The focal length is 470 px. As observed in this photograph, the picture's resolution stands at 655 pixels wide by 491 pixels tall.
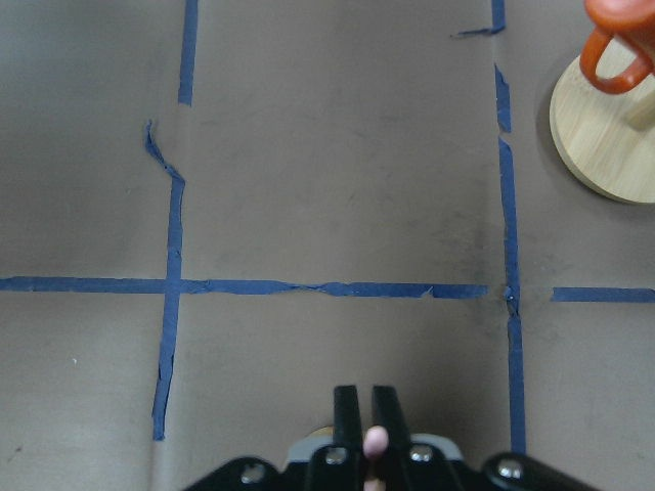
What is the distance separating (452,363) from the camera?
0.324 metres

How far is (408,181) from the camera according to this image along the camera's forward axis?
1.130 ft

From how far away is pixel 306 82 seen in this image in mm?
355

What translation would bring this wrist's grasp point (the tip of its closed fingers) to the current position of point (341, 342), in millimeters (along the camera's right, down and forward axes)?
(-6, 9, 166)

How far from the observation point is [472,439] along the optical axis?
31.7cm

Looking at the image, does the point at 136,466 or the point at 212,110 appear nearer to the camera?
the point at 136,466

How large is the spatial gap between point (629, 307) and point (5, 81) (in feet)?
1.589

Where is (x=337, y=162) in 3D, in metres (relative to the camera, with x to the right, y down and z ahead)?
(0.003, -0.059, 0.346)

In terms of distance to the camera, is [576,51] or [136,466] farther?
[576,51]

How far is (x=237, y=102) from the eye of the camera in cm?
35.1

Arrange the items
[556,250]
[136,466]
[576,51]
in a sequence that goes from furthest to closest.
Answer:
[576,51] → [556,250] → [136,466]

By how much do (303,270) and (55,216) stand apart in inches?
7.09

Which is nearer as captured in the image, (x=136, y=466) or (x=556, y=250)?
(x=136, y=466)

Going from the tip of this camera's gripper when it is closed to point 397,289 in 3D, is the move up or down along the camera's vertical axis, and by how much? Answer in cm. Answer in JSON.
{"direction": "up", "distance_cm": 2.7}

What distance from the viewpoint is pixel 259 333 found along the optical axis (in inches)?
12.79

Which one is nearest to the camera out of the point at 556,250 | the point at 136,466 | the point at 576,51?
the point at 136,466

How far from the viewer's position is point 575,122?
342 mm

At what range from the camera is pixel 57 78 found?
0.352 metres

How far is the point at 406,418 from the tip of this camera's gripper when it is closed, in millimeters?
173

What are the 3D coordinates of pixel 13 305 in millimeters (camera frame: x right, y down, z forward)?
(-220, 43, 325)

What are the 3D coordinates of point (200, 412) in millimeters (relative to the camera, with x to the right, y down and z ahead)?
(-89, 114, 316)

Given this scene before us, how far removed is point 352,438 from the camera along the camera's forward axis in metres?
0.125

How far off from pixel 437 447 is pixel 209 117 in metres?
0.297

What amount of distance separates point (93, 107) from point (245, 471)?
328 millimetres

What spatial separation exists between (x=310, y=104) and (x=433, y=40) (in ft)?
0.355

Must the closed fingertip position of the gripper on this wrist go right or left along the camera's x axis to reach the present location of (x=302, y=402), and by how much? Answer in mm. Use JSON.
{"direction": "left", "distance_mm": 32}

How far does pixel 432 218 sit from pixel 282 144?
0.398 ft
